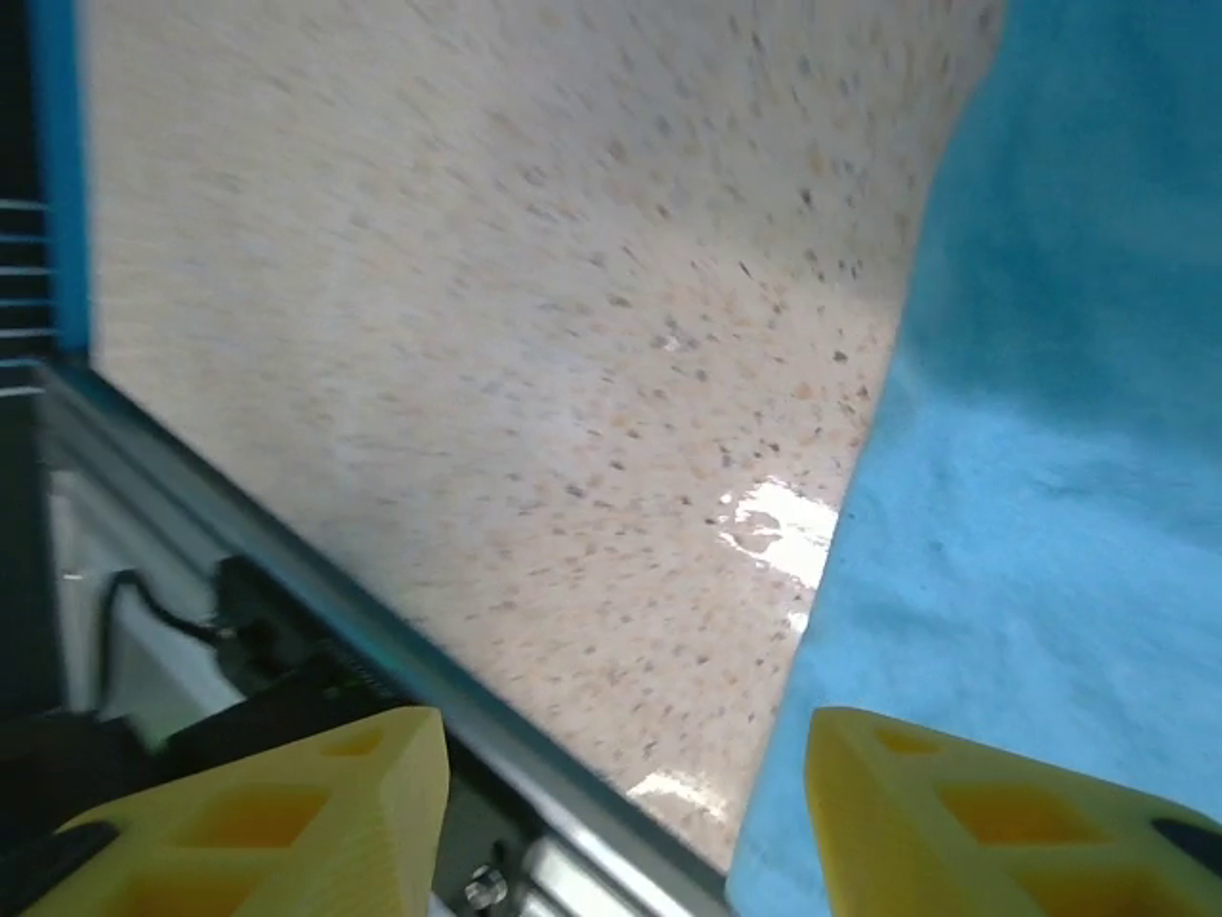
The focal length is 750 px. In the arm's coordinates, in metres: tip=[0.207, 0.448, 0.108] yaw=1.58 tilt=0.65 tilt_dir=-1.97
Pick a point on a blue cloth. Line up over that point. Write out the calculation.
Blue cloth: at (1020, 593)
Going straight down, the gripper lands at: (867, 539)
Error right in the image ≈ 0.033 m
Error up in the image ≈ -0.006 m
Image right, in the arm's axes = (cos(yaw), sin(yaw)) = (cos(1.58), sin(1.58)) = (-0.009, 1.000)
Image up, in the arm's axes = (-sin(yaw), cos(yaw)) = (-1.000, -0.009)
Move = error right × image right + error up × image up = 0.033 × (-0.009, 1.000) + (-0.006) × (-1.000, -0.009) = (0.006, 0.033) m
Target = tip + move = (0.207, 0.448) + (0.006, 0.033) = (0.213, 0.481) m
Distance to move = √(0.006² + 0.033²) = 0.034 m
Lined up to begin with (within 0.02 m)? 0.034 ≥ 0.02, so no
